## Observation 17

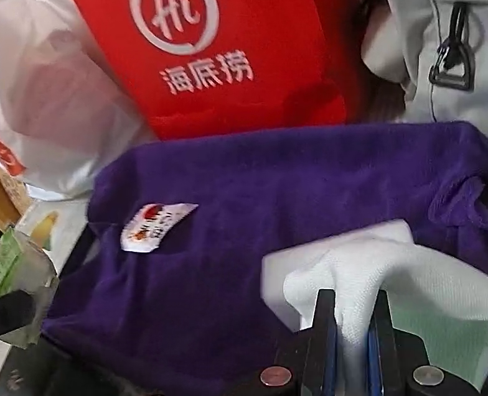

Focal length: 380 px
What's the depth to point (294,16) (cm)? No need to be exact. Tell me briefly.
The distance from the camera to point (294,16) is 25 centimetres.
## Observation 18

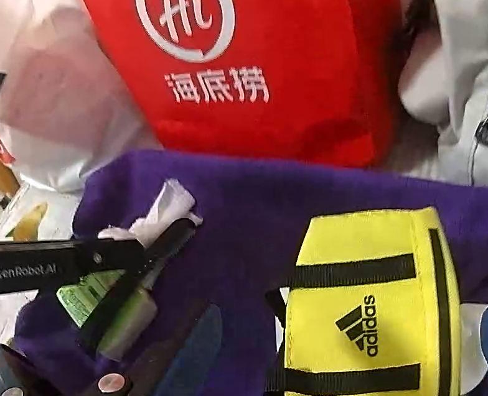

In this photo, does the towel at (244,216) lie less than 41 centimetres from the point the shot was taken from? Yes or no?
yes
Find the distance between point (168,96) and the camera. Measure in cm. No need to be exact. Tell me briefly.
The distance between the lens and point (168,96) is 32 centimetres.
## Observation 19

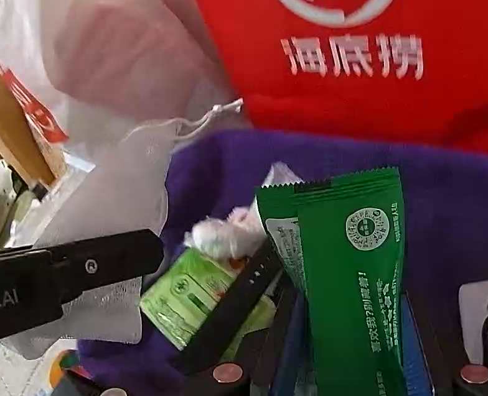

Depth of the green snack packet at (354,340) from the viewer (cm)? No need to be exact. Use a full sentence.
Seen from the camera, the green snack packet at (354,340) lies at a depth of 11 centimetres.
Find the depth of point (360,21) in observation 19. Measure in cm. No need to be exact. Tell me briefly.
The depth at point (360,21) in observation 19 is 20 centimetres.
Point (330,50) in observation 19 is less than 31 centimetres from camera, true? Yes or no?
yes
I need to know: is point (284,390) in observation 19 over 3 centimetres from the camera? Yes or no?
yes
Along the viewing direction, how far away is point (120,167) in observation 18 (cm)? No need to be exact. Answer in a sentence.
The distance between the camera and point (120,167) in observation 18 comes out to 36 centimetres.
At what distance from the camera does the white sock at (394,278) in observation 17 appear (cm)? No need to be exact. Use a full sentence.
The distance from the camera to the white sock at (394,278) in observation 17 is 11 centimetres.
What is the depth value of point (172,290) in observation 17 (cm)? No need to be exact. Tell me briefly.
Point (172,290) in observation 17 sits 29 centimetres from the camera.
